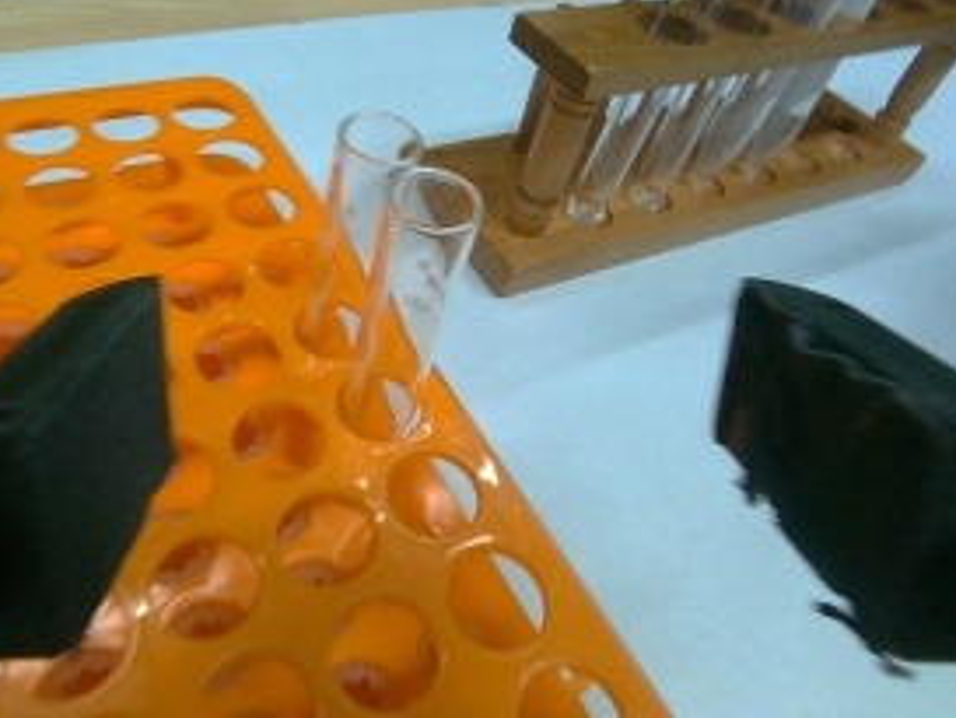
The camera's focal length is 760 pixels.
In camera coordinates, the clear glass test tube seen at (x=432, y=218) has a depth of 5.0 inches.
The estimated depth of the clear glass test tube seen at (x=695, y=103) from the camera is 10.1 inches.
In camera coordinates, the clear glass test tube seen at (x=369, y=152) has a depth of 5.5 inches.
